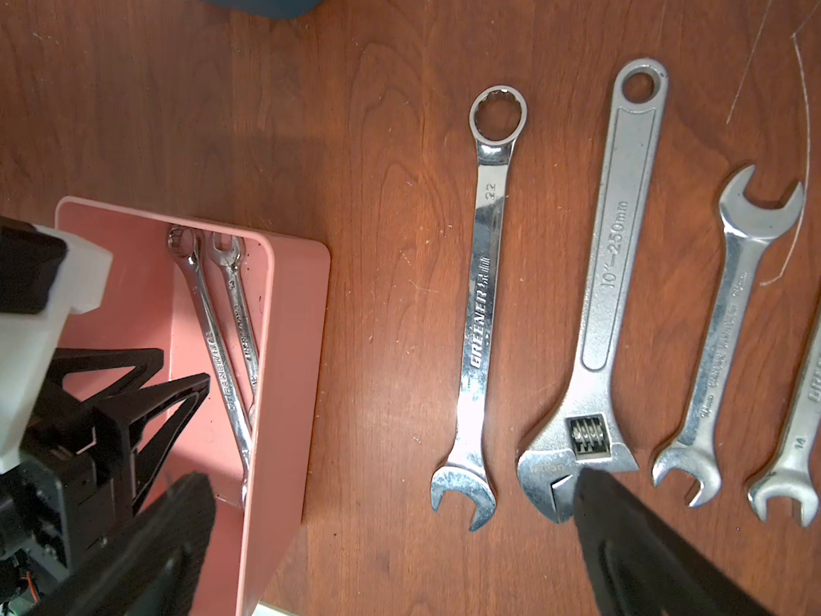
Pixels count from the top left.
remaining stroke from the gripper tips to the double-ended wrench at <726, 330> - 11 centimeters
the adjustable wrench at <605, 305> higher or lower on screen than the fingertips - higher
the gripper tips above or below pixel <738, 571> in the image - above
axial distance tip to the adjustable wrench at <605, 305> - 13 centimeters
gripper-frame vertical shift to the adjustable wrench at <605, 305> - down 2 centimeters
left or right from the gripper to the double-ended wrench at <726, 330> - right
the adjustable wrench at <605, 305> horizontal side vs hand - right
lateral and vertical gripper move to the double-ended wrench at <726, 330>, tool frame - right 17 centimeters and down 3 centimeters
